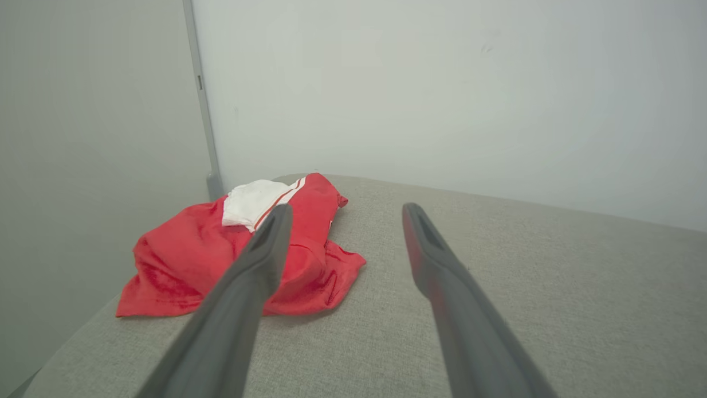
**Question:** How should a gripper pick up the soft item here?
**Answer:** Pinch a raised fold gently

**Question:** distance from the shirt at (185,258) to the spot at pixel (490,26)? A rough figure will do.
**Answer:** Roughly 0.65 metres

**Question:** Between the spot at pixel (334,90) and the shirt at (185,258), which is at greater depth?
**Answer:** The spot at pixel (334,90)

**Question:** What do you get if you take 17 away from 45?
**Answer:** 28

**Question:** Looking at this photo, what's the depth of the spot at pixel (180,50)? A rough figure will do.
**Answer:** Roughly 0.68 metres

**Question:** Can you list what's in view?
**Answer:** A crumpled red and white piece of cloth on a grey surface, pale walls, and two grey gripper fingers.

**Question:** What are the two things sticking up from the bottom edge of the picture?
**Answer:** The gripper's grey fingers

